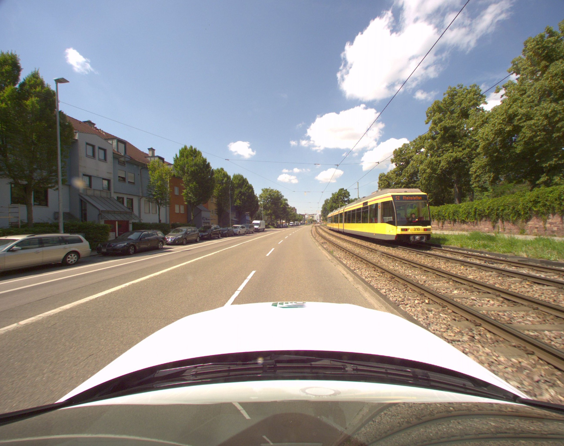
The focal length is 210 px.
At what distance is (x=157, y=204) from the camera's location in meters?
27.1

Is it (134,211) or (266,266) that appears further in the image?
(134,211)

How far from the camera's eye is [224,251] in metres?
11.8

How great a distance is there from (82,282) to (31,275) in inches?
174

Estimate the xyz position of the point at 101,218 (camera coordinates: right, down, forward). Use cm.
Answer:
(-1479, -26, 1695)

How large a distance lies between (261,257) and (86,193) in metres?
18.2

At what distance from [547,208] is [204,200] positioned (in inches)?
1308

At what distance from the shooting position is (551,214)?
13.2 m

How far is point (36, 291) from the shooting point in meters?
5.37

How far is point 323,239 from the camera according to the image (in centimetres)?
1896

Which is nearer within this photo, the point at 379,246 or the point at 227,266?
the point at 227,266

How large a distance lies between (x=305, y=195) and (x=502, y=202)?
782 inches

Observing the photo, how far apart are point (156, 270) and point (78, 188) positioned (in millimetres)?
16607

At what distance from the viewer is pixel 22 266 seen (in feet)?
26.8

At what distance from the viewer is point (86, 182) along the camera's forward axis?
17927 millimetres

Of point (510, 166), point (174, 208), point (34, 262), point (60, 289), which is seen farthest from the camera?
point (174, 208)

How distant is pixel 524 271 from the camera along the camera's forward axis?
6.32 m

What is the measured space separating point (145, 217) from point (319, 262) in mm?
24842

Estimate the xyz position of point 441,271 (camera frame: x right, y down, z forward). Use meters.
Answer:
(4.44, 1.41, 6.01)

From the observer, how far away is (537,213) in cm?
1387

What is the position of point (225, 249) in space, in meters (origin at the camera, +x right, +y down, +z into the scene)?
(-3.63, 1.67, 12.68)

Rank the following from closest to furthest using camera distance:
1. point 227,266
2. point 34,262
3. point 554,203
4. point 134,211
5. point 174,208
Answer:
1. point 227,266
2. point 34,262
3. point 554,203
4. point 134,211
5. point 174,208
